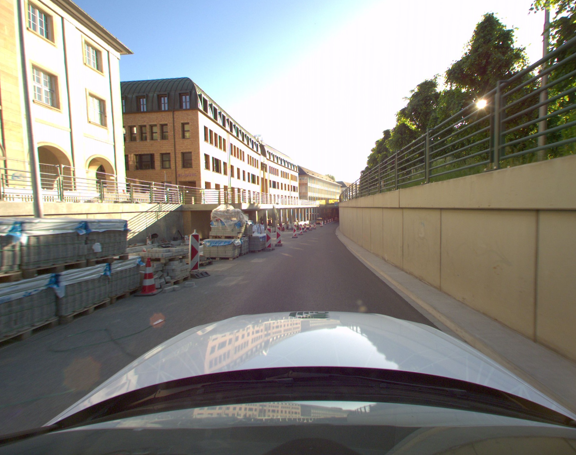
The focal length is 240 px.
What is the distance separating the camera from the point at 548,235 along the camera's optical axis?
2.35 meters

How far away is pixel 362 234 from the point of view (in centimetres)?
1227

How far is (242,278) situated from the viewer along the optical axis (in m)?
6.74

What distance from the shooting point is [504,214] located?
292cm

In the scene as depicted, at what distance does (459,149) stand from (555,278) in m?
2.44

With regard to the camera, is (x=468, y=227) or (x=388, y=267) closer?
(x=468, y=227)

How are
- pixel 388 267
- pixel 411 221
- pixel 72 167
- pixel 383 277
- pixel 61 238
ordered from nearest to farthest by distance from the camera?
pixel 61 238, pixel 411 221, pixel 383 277, pixel 388 267, pixel 72 167

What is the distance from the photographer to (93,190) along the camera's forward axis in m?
21.8

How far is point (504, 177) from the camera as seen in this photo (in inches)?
110

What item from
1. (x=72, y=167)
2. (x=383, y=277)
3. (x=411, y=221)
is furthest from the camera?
(x=72, y=167)

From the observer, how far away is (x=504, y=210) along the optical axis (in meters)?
2.89

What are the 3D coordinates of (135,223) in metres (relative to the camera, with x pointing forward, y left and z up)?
(15.78, 9.37, 0.26)

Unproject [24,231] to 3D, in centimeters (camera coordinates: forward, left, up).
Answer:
(359, 358, -5)

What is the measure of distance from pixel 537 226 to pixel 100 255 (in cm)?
652

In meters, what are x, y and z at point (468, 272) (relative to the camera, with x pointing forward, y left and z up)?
(3.70, -2.92, -0.72)

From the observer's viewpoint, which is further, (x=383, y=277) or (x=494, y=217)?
(x=383, y=277)

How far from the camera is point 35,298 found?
3649 mm

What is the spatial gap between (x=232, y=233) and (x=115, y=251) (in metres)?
5.55

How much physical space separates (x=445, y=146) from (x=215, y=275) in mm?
6450

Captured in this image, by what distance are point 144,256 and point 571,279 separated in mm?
7083

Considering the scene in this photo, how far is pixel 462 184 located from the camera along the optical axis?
3.63 m

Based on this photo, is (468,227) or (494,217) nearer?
(494,217)

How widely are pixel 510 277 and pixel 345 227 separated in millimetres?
19592
